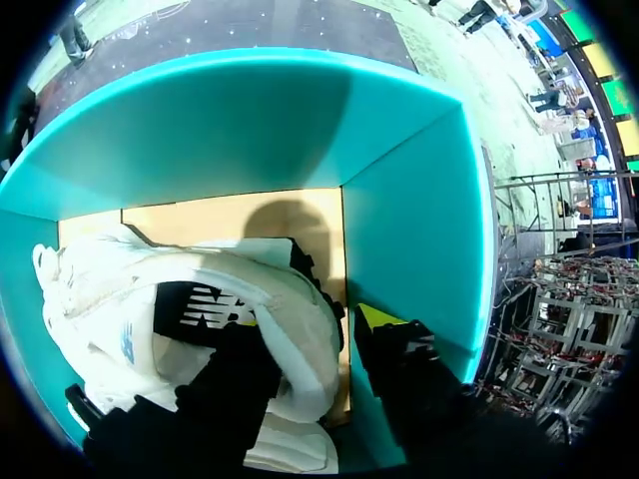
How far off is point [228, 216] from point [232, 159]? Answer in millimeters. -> I'd say 77 millimeters.
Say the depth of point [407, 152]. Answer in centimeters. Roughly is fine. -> Approximately 9 centimeters.
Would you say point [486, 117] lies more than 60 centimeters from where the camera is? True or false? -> true
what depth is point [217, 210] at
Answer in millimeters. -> 155 millimeters from the camera.
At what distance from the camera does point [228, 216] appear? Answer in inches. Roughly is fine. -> 6 inches from the camera.
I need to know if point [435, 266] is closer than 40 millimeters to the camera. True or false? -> false
